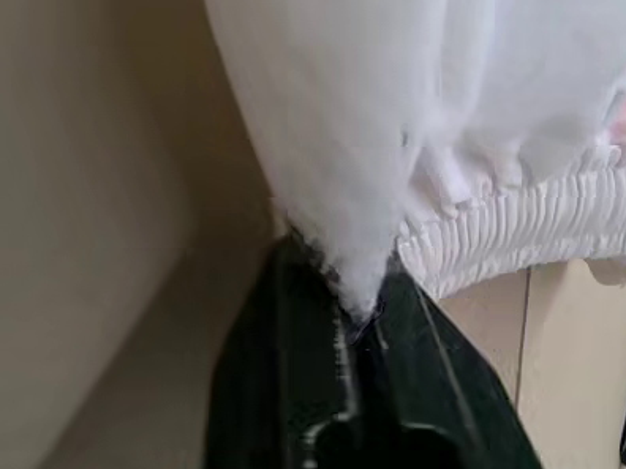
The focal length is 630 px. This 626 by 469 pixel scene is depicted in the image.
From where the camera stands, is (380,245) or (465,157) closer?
(380,245)

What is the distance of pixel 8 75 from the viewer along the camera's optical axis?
0.198ft

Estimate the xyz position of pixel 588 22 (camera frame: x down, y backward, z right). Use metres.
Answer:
(-0.035, -0.104, 0.045)

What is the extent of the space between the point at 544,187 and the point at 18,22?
9.6cm

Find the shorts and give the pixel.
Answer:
[414,33]

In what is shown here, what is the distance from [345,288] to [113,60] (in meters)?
0.036

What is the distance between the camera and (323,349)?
2.51 inches

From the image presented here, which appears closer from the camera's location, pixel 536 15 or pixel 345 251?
pixel 345 251

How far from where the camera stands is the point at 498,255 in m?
0.123

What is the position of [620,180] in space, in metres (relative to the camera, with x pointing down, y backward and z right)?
(-0.011, -0.134, 0.065)

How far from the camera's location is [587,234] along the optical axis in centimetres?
13.8

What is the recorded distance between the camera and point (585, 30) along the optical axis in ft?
0.342

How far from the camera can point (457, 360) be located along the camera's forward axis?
0.066 metres

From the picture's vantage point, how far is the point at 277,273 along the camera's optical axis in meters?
0.069

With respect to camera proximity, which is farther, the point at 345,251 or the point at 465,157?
the point at 465,157

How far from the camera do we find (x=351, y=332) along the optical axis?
0.067 metres

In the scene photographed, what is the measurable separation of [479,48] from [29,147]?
0.207ft
